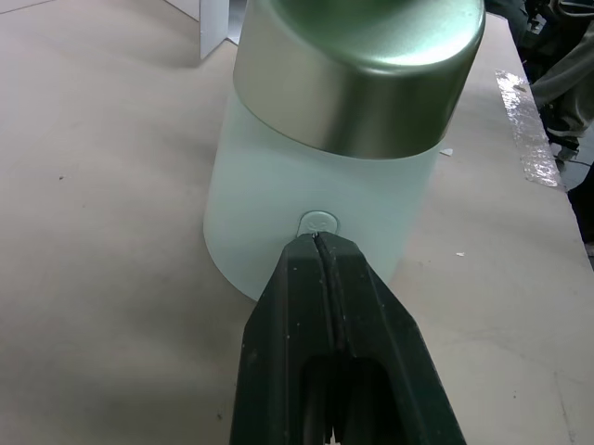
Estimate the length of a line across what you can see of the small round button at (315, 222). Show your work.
Real span ≈ 1.0 cm
Endpoints: (299, 223), (337, 221)
Span in pixels = √((337 - 299)² + (223 - 221)²) = 38 px
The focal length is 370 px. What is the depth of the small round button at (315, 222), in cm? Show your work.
Distance = focal length × real span / span in pixels = 370 × 1.0 / 38 = 9.7 cm
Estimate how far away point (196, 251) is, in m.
0.132
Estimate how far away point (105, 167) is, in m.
0.154
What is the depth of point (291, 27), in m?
0.074
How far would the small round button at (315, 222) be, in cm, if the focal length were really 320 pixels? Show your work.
Distance = focal length × real span / span in pixels = 320 × 1.0 / 38 = 8.4 cm
